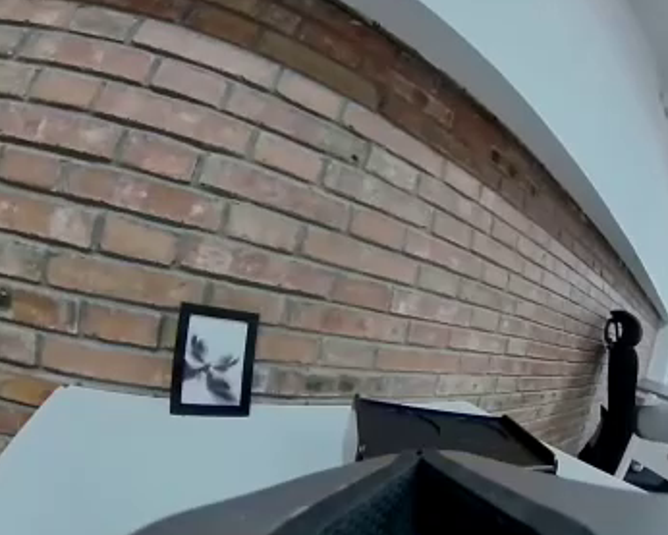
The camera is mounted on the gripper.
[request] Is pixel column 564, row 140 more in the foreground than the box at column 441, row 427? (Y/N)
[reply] N.
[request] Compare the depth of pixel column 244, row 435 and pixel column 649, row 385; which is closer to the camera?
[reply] Pixel column 244, row 435 is closer to the camera.
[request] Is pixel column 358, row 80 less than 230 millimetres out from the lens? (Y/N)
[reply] N.
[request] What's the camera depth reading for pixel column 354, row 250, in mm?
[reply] Depth: 509 millimetres.
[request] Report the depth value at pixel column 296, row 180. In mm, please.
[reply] The camera is 468 millimetres from pixel column 296, row 180.
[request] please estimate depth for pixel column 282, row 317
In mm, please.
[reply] It's roughly 468 millimetres from the lens.
